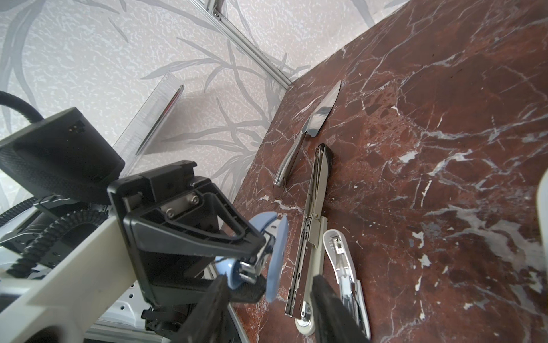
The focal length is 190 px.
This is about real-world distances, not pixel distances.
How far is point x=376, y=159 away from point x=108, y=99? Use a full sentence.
As the crow flies, point x=376, y=159 to point x=108, y=99 is 74.8 cm.

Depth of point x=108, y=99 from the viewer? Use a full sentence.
The z-distance from the camera to point x=108, y=99 is 59.7 cm.

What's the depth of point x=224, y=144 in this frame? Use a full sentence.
The distance from the camera to point x=224, y=144 comes out to 76.2 cm.

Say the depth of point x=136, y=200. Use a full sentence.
Point x=136, y=200 appears at a camera distance of 13.6 cm.

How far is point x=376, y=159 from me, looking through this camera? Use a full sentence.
Looking through the camera, point x=376, y=159 is about 29.6 cm away.

